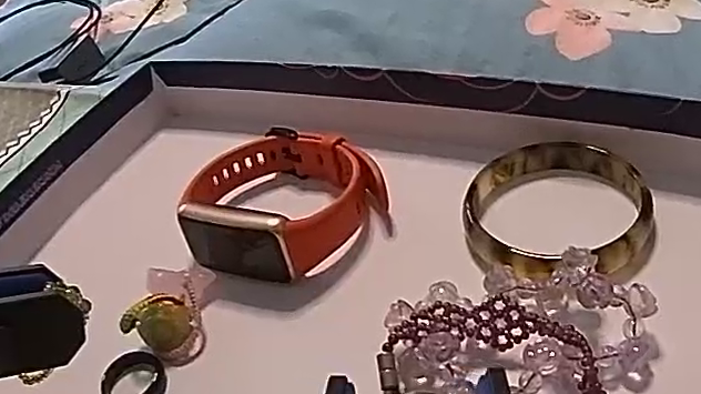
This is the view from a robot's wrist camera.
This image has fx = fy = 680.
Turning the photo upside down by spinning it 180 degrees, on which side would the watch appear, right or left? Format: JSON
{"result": "right"}
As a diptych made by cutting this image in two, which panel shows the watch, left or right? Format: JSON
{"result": "left"}
